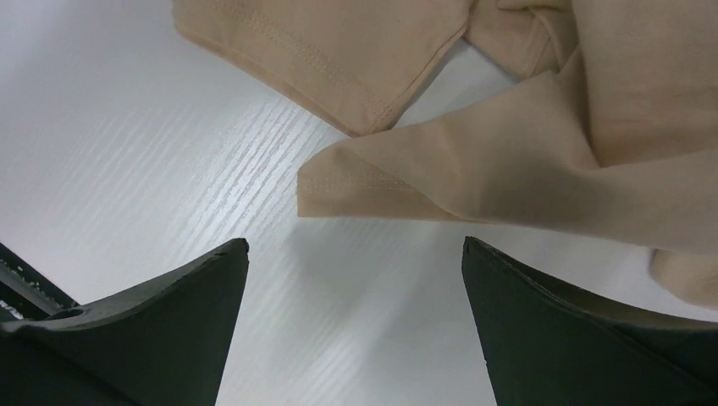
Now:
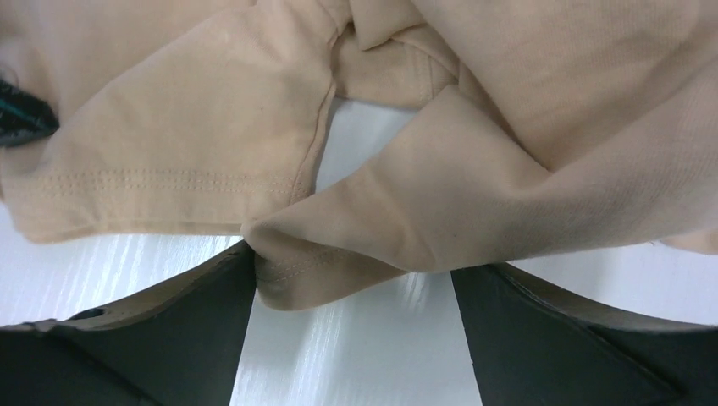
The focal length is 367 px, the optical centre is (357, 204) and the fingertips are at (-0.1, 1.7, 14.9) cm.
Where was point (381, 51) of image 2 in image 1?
[512, 14]
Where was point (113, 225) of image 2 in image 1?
[235, 56]
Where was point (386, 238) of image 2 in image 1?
[438, 180]
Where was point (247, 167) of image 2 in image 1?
[358, 70]
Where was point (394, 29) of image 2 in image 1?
[535, 2]
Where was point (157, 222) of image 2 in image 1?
[269, 72]
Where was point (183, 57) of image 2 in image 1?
out of view
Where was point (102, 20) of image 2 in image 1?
out of view
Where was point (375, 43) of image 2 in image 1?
[512, 6]
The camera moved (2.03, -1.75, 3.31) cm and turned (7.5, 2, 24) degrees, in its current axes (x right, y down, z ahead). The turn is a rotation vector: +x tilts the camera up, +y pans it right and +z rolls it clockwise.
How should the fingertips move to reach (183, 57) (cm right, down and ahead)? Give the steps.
Same point in image 1: out of view, so can't triangulate
Depth by eye ~ 13.4 cm
Right of the camera = (x - centre x) * depth / focal length = (183 - 357) * 13.4 / 367 = -6.4 cm
Down from the camera = (y - centre y) * depth / focal length = (57 - 204) * 13.4 / 367 = -5.4 cm
From the fingertips = (right, down, depth) - fingertips = (-6.4, -5.4, 13.4) - (-0.1, 1.7, 14.9) = (-6.3, -7.1, -1.5) cm
Between the fingers? no
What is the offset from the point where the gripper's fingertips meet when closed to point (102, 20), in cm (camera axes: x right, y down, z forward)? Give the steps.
Same point in image 1: out of view, so can't triangulate
Depth by eye ~ 15.0 cm
Right of the camera = (x - centre x) * depth / focal length = (102 - 357) * 15.0 / 367 = -10.4 cm
Down from the camera = (y - centre y) * depth / focal length = (20 - 204) * 15.0 / 367 = -7.5 cm
From the fingertips = (right, down, depth) - fingertips = (-10.4, -7.5, 15.0) - (-0.1, 1.7, 14.9) = (-10.3, -9.2, 0.1) cm
Between the fingers? no
